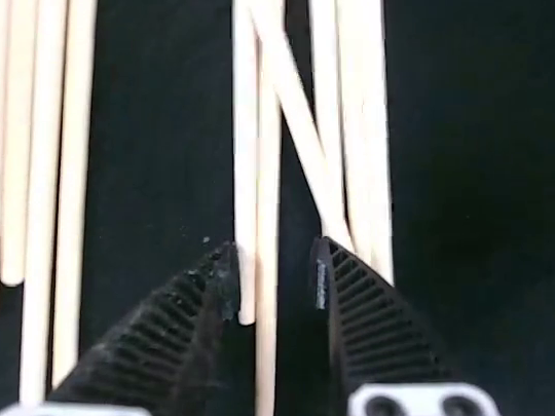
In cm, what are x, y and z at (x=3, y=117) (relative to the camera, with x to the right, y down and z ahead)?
(-6.4, -2.1, 10.9)

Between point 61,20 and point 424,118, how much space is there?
0.096 meters

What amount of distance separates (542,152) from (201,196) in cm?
10.1

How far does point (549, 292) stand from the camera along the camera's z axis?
0.150 metres

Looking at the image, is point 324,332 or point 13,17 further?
point 324,332

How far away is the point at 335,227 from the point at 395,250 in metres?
0.021

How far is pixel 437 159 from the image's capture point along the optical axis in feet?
0.438

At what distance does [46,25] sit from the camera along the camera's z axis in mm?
106

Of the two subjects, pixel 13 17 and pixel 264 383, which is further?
pixel 264 383

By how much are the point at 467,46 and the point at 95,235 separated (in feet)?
0.367

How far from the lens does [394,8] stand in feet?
0.401

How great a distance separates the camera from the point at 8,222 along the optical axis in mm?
113

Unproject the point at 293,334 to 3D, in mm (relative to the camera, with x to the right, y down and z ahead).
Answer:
(5, 37, 137)

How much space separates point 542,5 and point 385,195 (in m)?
0.068

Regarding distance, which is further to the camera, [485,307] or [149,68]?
[485,307]

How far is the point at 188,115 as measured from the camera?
0.118 metres

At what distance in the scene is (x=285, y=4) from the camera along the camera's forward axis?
0.118 m

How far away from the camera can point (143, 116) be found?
117mm

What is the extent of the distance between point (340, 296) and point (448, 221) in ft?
0.167

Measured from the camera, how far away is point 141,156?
119 millimetres

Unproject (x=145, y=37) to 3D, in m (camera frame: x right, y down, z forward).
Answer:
(-0.032, -0.042, 0.113)
